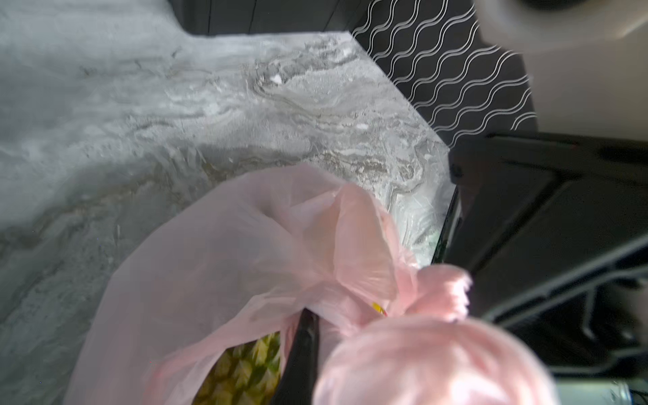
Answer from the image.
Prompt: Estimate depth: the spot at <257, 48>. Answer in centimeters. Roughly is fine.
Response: 39 centimeters

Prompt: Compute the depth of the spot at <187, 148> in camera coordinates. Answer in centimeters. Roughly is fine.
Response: 27 centimeters

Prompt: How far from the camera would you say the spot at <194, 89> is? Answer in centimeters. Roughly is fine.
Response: 30 centimeters

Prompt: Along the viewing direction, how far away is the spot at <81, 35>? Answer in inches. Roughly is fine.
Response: 10 inches

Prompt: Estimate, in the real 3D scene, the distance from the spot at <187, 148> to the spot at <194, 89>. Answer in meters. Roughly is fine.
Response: 0.09 meters

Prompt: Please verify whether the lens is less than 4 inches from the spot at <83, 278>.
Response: no

